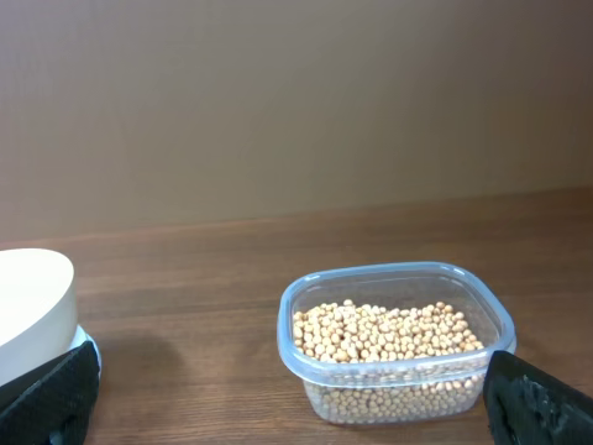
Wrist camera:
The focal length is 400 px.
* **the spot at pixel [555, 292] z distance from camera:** 40.9 cm.
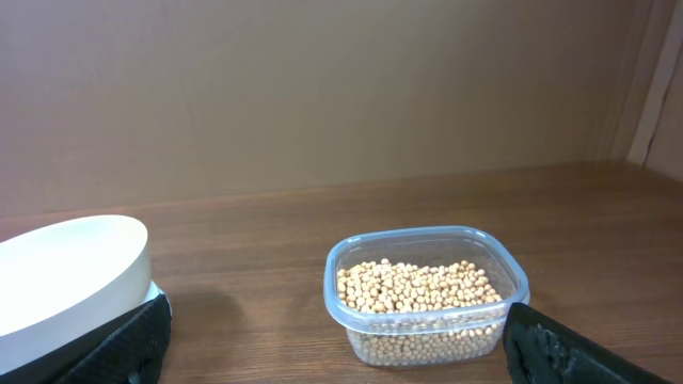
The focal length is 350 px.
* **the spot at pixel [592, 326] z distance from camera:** 30.8 cm.
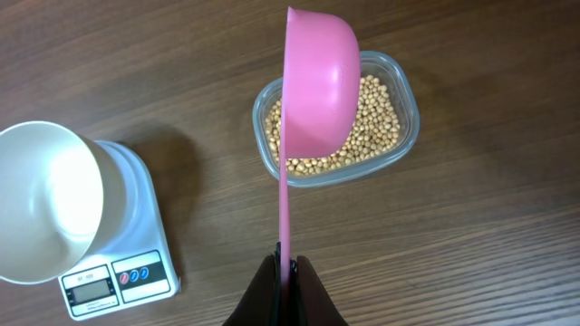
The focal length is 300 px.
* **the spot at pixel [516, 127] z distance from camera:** 33.7 cm.
